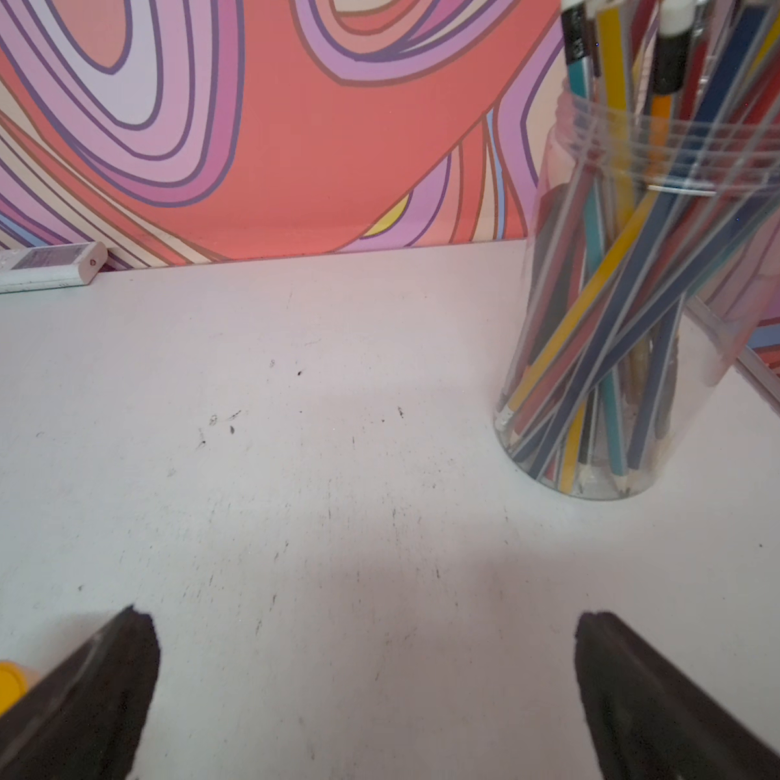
Relative to where the hand is now, is the pencil cup at x=678, y=215 left or right?
It's right for the pencil cup at x=678, y=215.

Along the approach direction, how far must the gripper still advance to reach the pencil cup at x=678, y=215? Roughly is fine.
Approx. 70mm.

In the wrist camera, up or down from the end effector centerline, how far is the pencil cup at x=678, y=215? Roughly is fine.
The pencil cup at x=678, y=215 is 74mm up.

